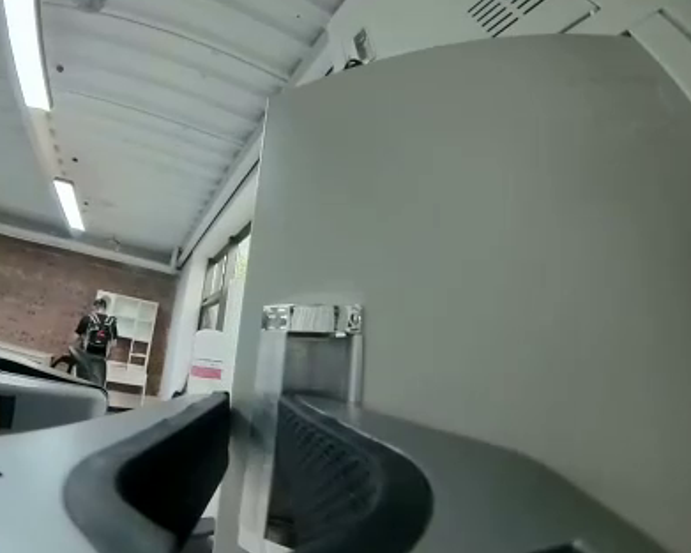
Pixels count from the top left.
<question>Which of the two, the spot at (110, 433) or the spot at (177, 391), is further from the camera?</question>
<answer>spot at (177, 391)</answer>
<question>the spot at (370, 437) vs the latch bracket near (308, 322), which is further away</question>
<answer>latch bracket near (308, 322)</answer>
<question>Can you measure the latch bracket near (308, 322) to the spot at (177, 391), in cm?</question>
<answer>380.6</answer>
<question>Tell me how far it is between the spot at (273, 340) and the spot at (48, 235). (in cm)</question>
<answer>469.9</answer>
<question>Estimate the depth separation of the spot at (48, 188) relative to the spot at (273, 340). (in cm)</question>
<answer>157.1</answer>
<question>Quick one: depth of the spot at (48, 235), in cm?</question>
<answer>227.7</answer>
